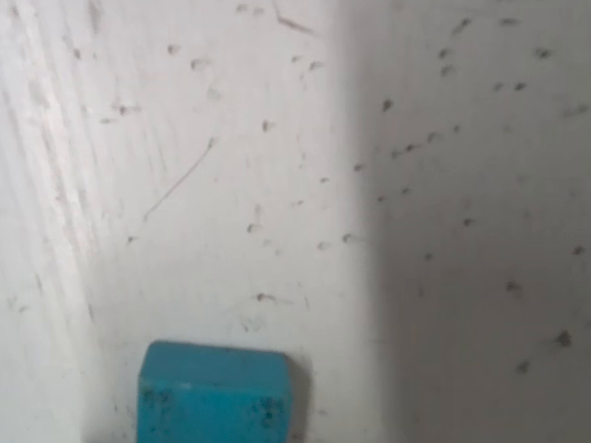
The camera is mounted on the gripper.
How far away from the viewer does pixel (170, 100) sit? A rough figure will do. 8 cm.
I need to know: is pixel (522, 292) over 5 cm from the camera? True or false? True.
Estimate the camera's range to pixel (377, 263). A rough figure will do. 9 cm.
